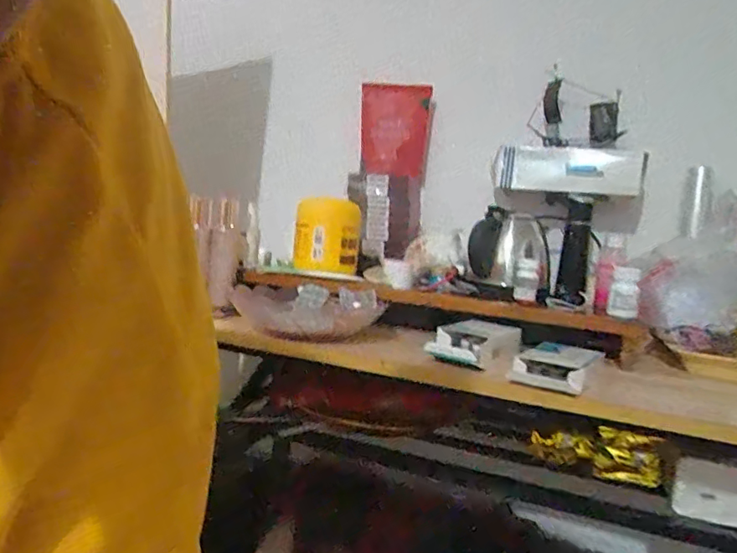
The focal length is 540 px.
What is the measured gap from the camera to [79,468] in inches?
9.11

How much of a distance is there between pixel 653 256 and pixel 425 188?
1.469 feet

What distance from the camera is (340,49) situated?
1133 mm

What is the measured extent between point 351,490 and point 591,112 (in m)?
0.80

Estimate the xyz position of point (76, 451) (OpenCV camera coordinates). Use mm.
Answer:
(-123, 73, 228)

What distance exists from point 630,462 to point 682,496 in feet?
0.23

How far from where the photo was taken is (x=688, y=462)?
2.166 ft

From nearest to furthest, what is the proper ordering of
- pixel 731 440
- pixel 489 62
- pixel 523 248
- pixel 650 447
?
pixel 731 440 → pixel 650 447 → pixel 523 248 → pixel 489 62

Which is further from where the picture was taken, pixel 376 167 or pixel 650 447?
pixel 376 167

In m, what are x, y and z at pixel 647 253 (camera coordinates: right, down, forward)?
(0.527, -0.043, 1.023)

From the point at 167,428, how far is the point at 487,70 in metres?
1.00

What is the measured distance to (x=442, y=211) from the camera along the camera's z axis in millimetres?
1080

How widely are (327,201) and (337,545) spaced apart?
1.899 ft

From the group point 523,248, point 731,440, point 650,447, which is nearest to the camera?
point 731,440

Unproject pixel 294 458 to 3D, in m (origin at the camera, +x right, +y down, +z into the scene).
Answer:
(-0.133, 0.327, 0.974)

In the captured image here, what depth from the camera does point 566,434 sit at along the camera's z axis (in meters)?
0.78

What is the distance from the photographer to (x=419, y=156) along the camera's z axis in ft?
3.68

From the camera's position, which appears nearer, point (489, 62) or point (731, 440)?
point (731, 440)

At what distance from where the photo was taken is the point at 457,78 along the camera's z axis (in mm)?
1087

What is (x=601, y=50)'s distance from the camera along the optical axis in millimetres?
971

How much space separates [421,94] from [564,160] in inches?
12.86

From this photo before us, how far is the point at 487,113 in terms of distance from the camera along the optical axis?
1069mm
